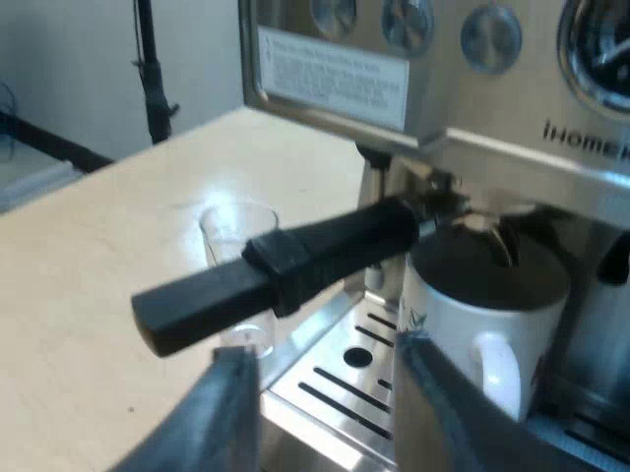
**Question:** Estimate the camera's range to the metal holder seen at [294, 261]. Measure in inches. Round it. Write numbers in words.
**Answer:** Nine inches

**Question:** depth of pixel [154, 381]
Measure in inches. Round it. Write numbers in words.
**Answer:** Seventeen inches

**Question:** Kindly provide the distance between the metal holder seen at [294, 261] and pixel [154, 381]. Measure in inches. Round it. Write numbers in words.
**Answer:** Ten inches

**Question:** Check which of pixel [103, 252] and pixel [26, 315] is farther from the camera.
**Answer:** Pixel [103, 252]

